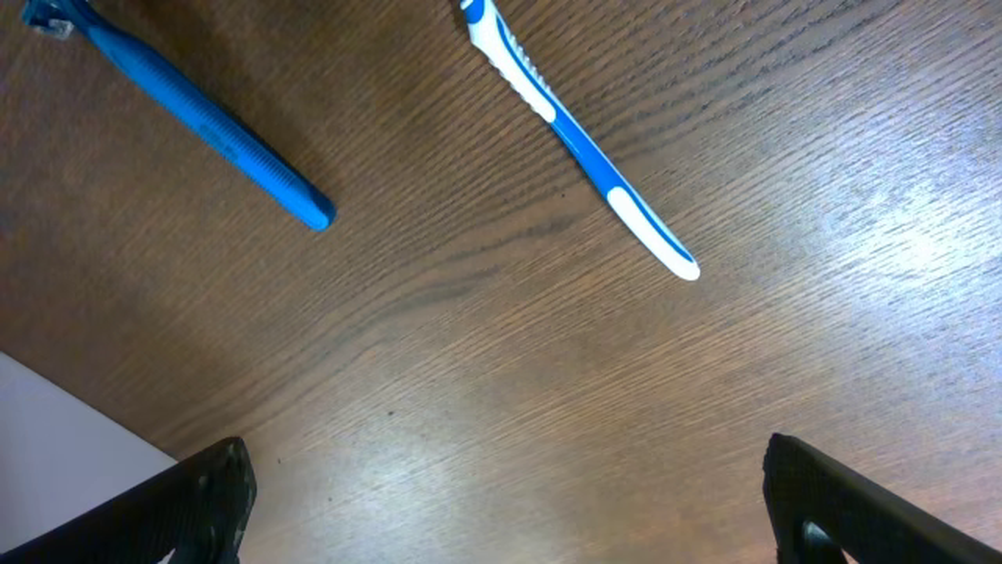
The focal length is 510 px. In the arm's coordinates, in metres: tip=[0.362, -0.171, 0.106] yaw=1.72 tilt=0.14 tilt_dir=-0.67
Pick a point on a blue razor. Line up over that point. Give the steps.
Blue razor: pixel (216, 126)
Where the gripper would land: (528, 222)
Offset right in the picture: about -0.108 m
Offset up in the picture: about 0.036 m
Picture right, in the arm's axes = (cos(yaw), sin(yaw)) = (cos(1.72), sin(1.72)) = (-0.149, 0.989)
Picture up, in the arm's axes = (-sin(yaw), cos(yaw)) = (-0.989, -0.149)
Move = offset right * picture right + offset up * picture up = -0.108 * (-0.149, 0.989) + 0.036 * (-0.989, -0.149) = (-0.020, -0.112) m
Goal = tip + move = (0.362, -0.171) + (-0.020, -0.112) = (0.342, -0.283) m
Distance to move = sqrt((-0.020)^2 + (-0.112)^2) = 0.114 m
Lined up already (within 0.02 m)? 0.114 >= 0.02, so no
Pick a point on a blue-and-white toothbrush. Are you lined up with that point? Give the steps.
Blue-and-white toothbrush: pixel (492, 36)
Where the gripper would land: (528, 222)
Offset right in the picture: about -0.013 m
Offset up in the picture: about 0.065 m
Picture right, in the arm's axes = (cos(yaw), sin(yaw)) = (cos(1.72), sin(1.72)) = (-0.149, 0.989)
Picture up, in the arm's axes = (-sin(yaw), cos(yaw)) = (-0.989, -0.149)
Move = offset right * picture right + offset up * picture up = -0.013 * (-0.149, 0.989) + 0.065 * (-0.989, -0.149) = (-0.062, -0.023) m
Goal = tip + move = (0.362, -0.171) + (-0.062, -0.023) = (0.300, -0.194) m
Distance to move = sqrt((-0.062)^2 + (-0.023)^2) = 0.066 m
Lined up (within 0.02 m)? 0.066 >= 0.02, so no
